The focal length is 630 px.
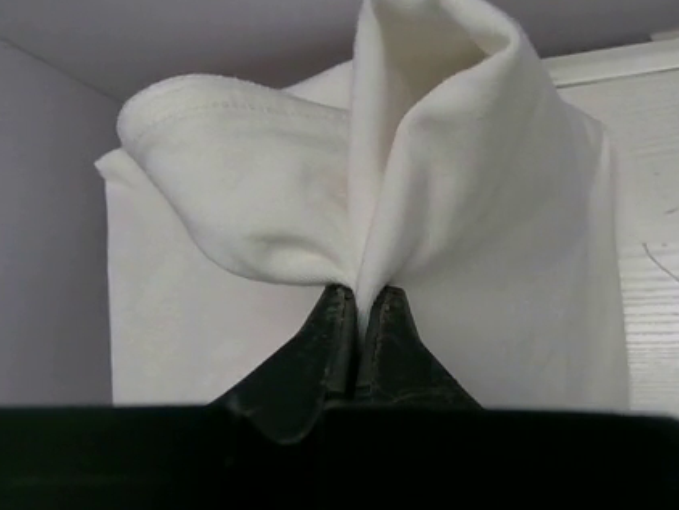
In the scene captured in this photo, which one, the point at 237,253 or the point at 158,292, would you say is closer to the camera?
the point at 237,253

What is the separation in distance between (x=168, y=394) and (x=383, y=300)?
0.886 ft

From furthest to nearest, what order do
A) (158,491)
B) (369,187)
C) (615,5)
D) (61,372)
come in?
(61,372) > (615,5) > (369,187) > (158,491)

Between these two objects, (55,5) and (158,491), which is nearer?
(158,491)

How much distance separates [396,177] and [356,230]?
15 millimetres

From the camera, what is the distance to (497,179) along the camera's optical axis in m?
0.154

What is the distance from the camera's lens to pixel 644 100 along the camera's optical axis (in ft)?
1.105

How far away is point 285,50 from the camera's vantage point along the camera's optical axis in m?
0.396

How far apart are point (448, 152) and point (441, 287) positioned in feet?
0.116

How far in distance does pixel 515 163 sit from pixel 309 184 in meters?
0.054

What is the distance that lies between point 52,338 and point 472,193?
1.202 feet

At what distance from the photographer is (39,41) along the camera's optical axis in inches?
15.74

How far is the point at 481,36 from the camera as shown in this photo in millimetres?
138

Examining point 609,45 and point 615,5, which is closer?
point 615,5

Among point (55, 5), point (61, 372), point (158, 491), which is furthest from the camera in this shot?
point (61, 372)

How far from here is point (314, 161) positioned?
14.3 centimetres

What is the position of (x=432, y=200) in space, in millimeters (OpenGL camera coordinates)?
(21, 12, -142)

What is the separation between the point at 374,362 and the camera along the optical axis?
0.097m

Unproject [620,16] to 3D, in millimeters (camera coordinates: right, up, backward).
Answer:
(160, 136, -341)

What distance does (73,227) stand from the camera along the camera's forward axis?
45.2 centimetres

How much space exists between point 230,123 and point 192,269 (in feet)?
0.802

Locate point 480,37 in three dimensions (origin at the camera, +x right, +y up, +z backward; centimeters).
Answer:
(3.2, 4.9, -13.9)

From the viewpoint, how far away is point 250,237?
5.47 inches
